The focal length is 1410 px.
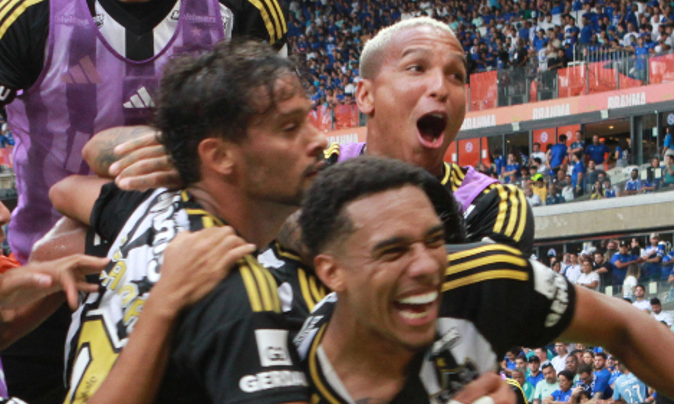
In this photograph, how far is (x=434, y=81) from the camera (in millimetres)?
5158

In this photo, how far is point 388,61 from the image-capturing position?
526 cm

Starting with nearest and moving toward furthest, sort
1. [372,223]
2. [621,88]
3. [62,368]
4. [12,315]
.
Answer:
[372,223]
[12,315]
[62,368]
[621,88]

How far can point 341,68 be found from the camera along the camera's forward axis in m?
41.7

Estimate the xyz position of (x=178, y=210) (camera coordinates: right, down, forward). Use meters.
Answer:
(-0.43, 0.02, 3.81)

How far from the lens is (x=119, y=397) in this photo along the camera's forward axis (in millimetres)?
3416

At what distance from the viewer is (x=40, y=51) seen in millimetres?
4876

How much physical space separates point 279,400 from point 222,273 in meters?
0.35

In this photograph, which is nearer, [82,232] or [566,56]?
[82,232]

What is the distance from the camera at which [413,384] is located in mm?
3656

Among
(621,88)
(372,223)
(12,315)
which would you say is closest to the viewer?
(372,223)

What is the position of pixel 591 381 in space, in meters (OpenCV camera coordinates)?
(3.92, 2.77, 22.11)

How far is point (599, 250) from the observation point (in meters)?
32.8

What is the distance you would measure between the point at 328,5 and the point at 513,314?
43109 millimetres

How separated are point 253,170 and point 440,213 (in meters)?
0.57

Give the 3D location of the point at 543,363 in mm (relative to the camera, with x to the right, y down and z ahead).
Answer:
(3570, 2778, 24694)

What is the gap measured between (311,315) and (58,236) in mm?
1123

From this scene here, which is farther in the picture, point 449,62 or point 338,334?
point 449,62

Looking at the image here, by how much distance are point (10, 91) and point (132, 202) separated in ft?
3.29

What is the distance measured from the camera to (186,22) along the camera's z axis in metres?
4.91

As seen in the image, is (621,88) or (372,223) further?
(621,88)

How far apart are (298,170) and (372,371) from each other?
2.01 ft

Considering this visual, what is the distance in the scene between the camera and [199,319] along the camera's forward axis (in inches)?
135
